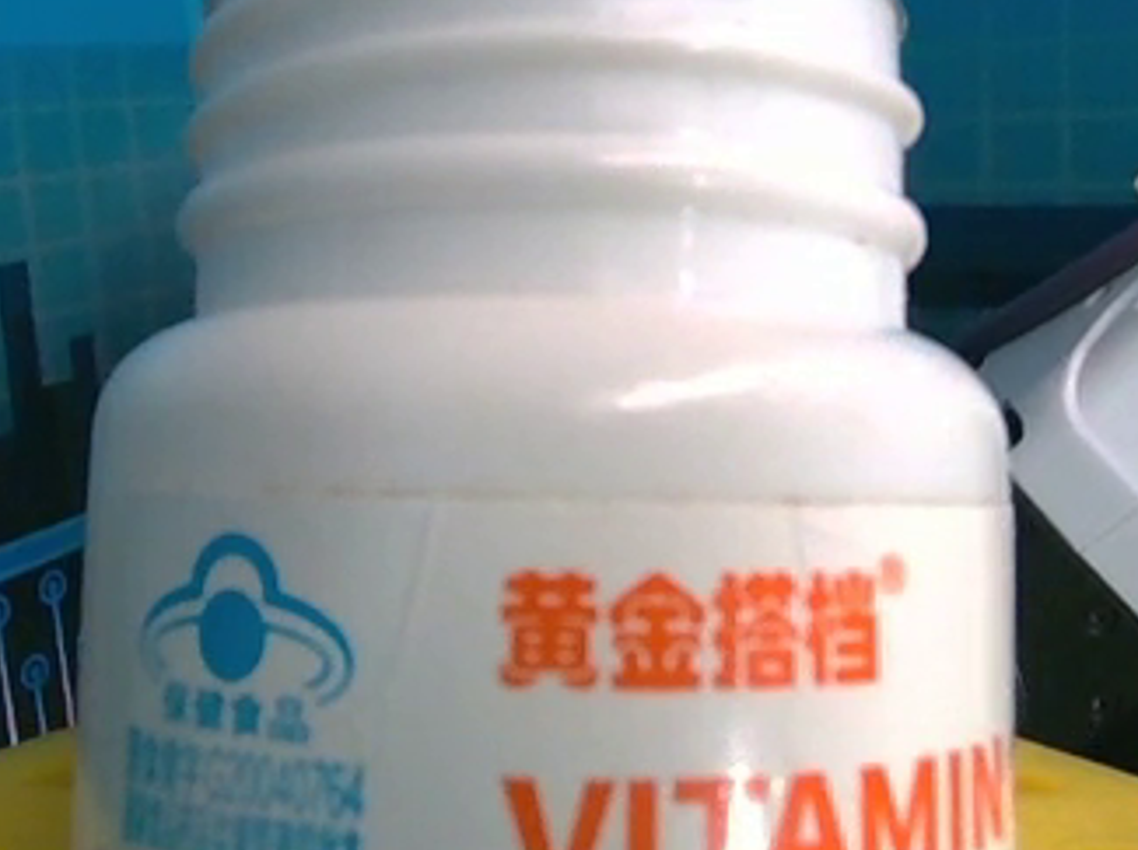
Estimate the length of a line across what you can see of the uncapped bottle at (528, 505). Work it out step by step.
Real size ≈ 4.2 cm
Edge pixels: (89, 505), (1006, 505)
Size in pixels = 1006 - 89 = 917 px
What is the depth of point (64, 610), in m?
0.72
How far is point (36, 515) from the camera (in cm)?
70.0
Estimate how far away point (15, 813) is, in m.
0.07
